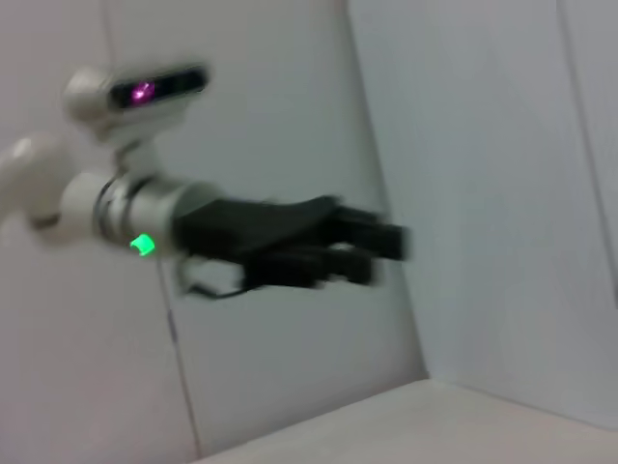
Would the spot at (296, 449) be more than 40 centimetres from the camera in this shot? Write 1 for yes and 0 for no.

1

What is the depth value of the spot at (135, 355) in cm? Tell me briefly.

Roughly 79.7 centimetres.

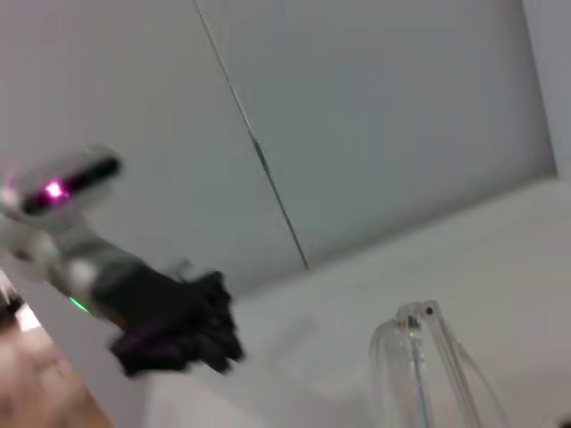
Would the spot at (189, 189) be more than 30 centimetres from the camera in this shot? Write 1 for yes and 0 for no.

1

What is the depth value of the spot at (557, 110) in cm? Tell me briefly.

Roughly 69.1 centimetres.

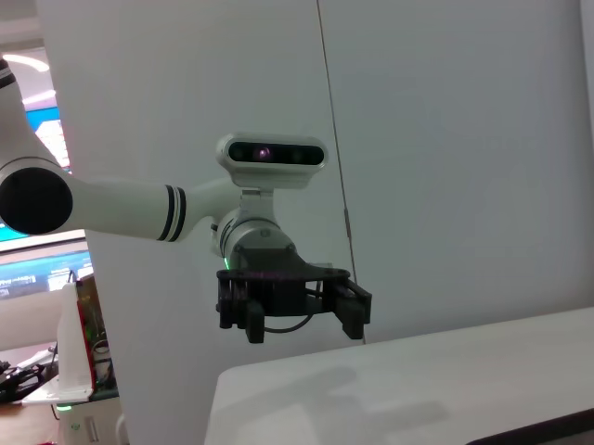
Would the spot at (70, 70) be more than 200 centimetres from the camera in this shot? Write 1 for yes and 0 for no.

0

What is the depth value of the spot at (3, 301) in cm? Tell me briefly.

Roughly 422.3 centimetres.

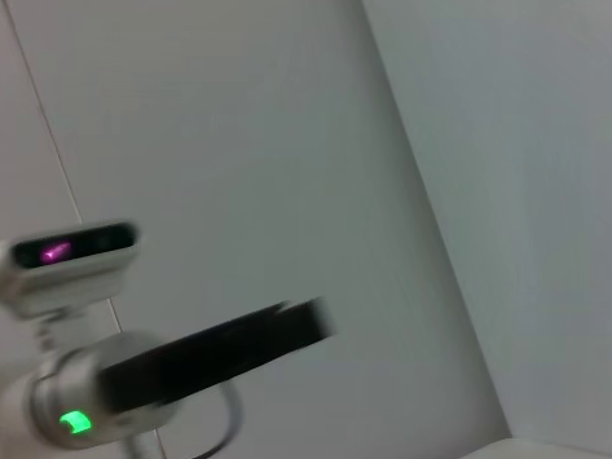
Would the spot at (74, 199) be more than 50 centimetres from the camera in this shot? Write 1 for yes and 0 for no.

1

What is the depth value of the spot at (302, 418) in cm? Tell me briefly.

Roughly 82.2 centimetres.

